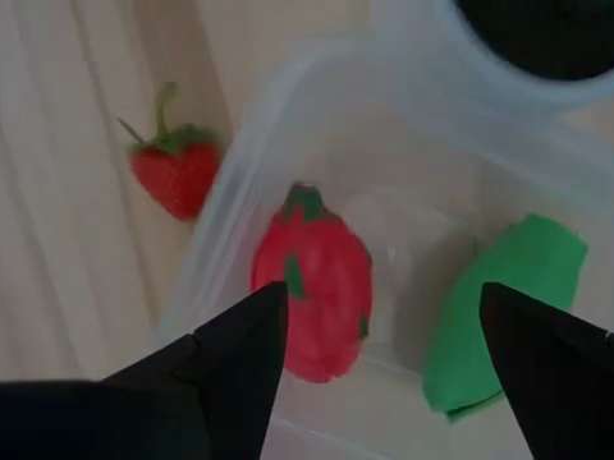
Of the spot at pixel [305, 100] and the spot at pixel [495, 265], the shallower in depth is the spot at pixel [495, 265].
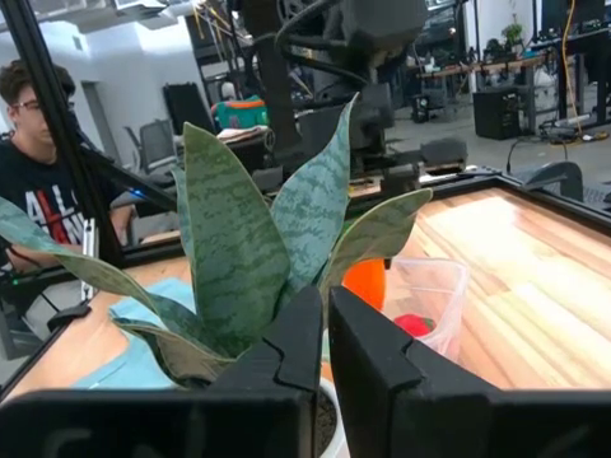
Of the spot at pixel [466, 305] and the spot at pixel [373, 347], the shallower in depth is the spot at pixel [373, 347].
